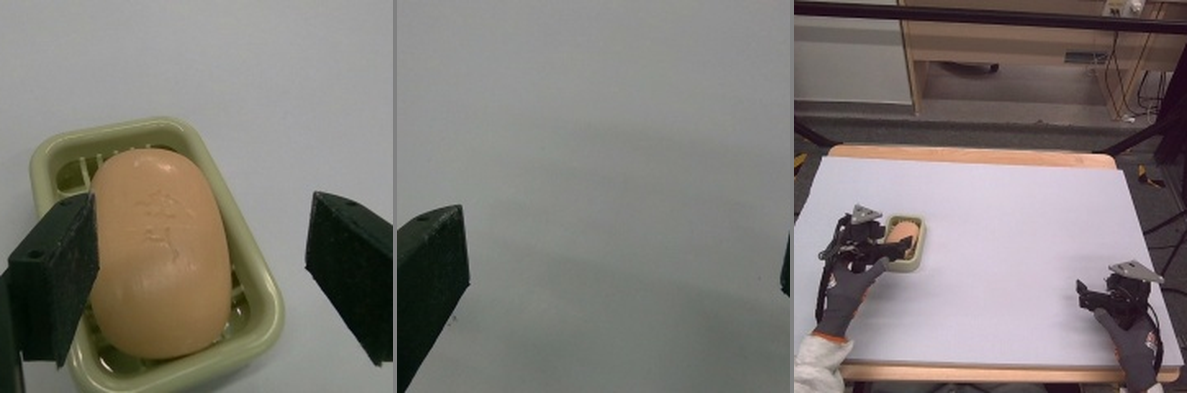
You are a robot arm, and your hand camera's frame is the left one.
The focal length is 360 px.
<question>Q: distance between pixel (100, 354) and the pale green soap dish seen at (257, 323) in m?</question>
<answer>~0.061 m</answer>
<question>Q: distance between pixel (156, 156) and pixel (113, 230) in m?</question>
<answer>~0.040 m</answer>
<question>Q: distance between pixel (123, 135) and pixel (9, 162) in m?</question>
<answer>~0.069 m</answer>
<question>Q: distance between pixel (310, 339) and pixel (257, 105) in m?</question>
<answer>~0.153 m</answer>
